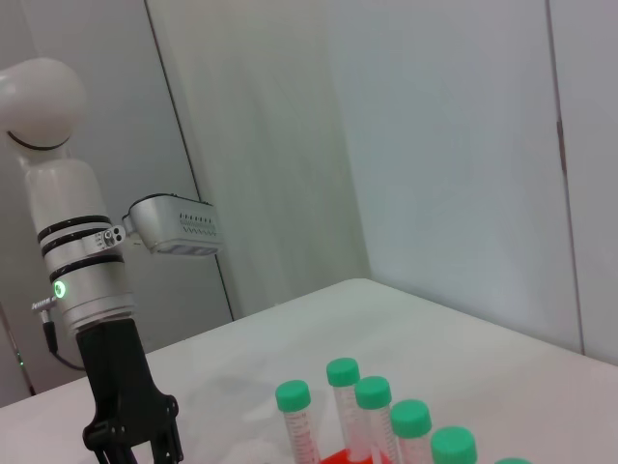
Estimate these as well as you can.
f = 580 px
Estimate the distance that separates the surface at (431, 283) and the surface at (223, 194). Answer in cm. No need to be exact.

116 centimetres.

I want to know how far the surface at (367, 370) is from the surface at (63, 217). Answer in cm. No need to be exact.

35 centimetres.

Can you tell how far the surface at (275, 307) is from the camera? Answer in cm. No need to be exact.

87 centimetres.

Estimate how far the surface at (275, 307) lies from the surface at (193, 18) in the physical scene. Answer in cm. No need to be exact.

105 centimetres.

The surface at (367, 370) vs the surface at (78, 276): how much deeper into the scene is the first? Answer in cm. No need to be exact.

19 centimetres.

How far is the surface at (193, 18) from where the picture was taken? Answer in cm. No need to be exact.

161 centimetres.

